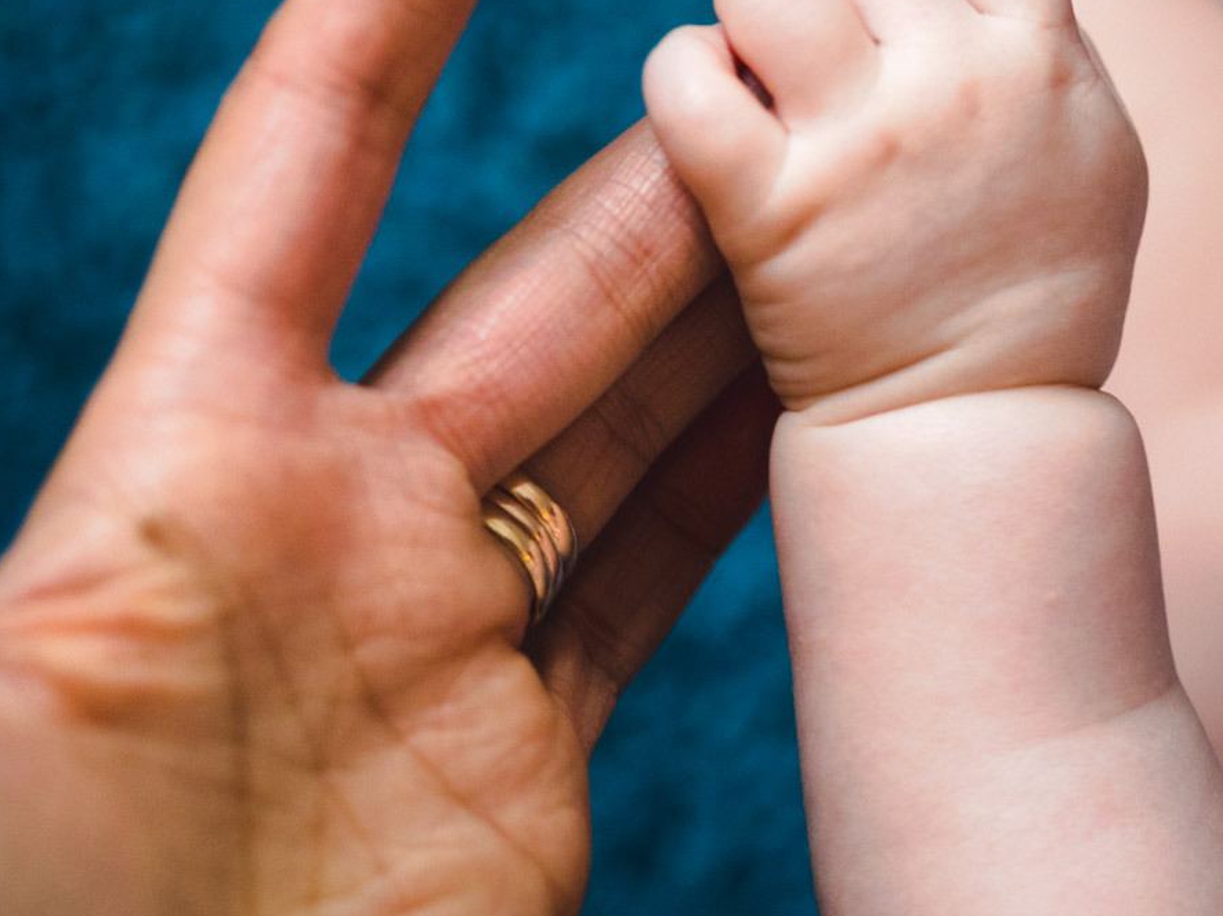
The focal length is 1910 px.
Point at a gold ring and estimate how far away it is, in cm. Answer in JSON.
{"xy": [532, 538], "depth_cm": 21.1}
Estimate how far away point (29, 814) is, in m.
0.163
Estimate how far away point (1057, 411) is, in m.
0.206
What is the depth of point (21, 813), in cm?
16.3
